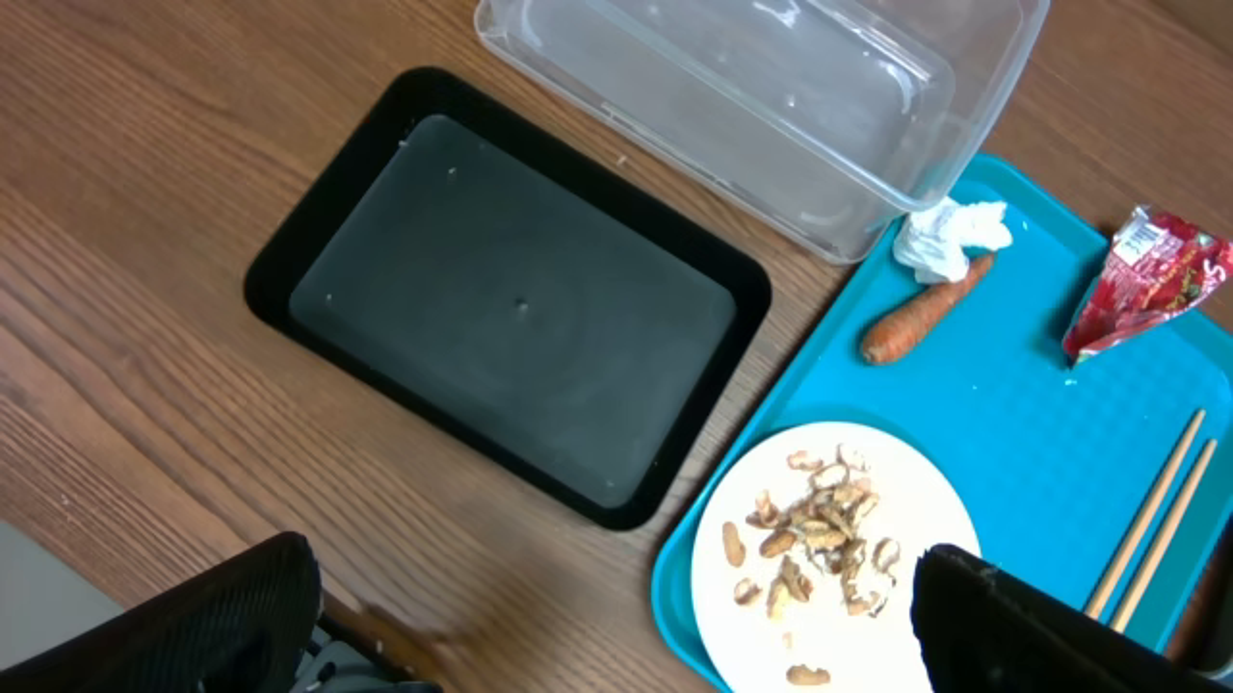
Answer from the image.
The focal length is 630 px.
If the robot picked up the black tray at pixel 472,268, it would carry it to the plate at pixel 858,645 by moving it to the right in the frame.
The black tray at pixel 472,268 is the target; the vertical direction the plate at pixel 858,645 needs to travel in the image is up.
